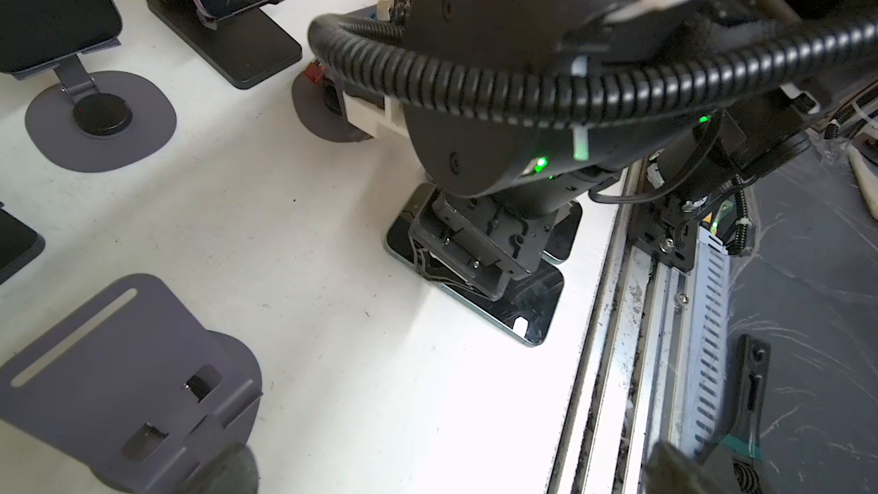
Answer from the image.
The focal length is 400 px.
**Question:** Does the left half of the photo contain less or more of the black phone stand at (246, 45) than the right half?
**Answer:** more

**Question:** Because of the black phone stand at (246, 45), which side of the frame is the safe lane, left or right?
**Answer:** right

